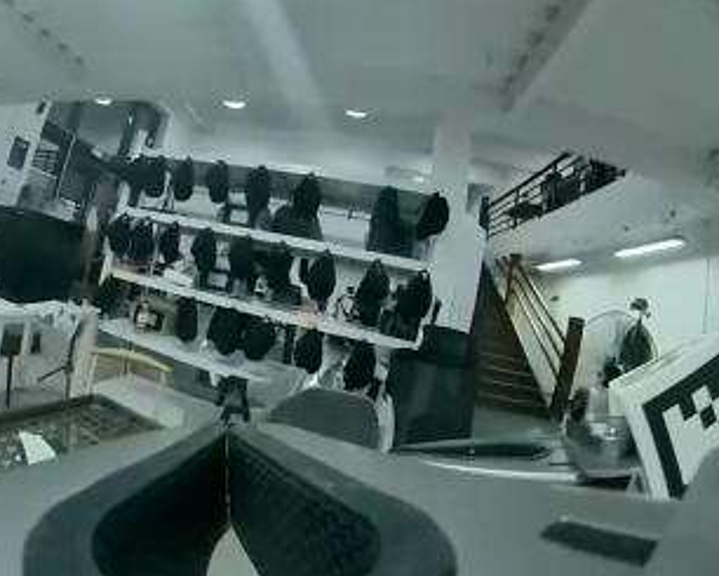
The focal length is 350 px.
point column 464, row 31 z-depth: 193.9 centimeters
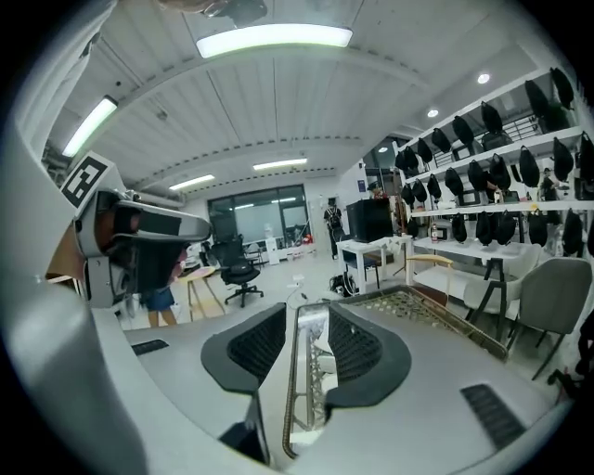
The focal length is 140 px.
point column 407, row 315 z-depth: 44.2 centimeters
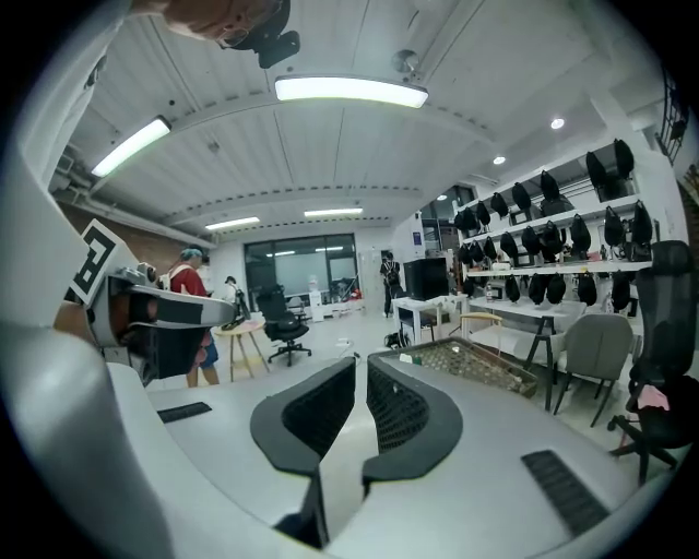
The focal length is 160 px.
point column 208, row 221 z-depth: 302.4 centimeters
